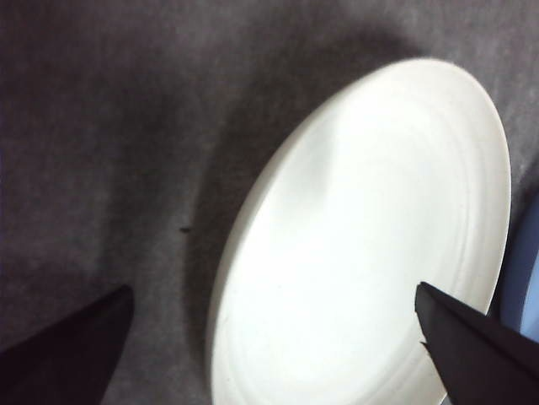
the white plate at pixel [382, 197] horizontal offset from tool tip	Right by 0.052 meters
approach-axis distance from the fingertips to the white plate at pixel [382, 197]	0.074 meters
